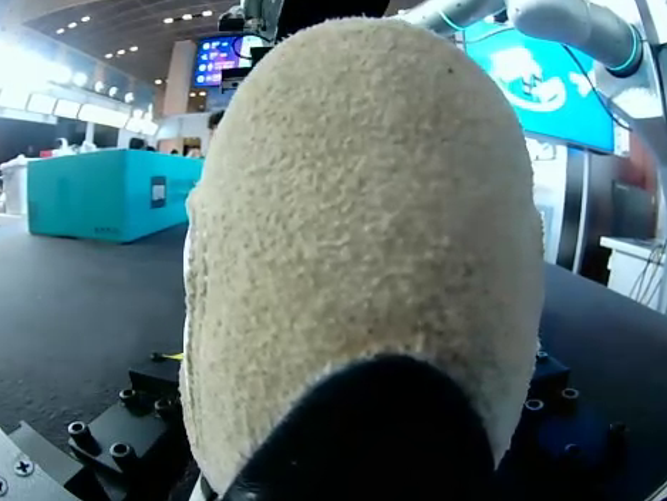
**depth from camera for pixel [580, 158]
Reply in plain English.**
Pixel [580, 158] sits 1.42 m from the camera.

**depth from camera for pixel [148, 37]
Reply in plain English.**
Pixel [148, 37] sits 4.06 m from the camera.

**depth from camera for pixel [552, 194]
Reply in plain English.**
Pixel [552, 194] sits 1.74 m from the camera.

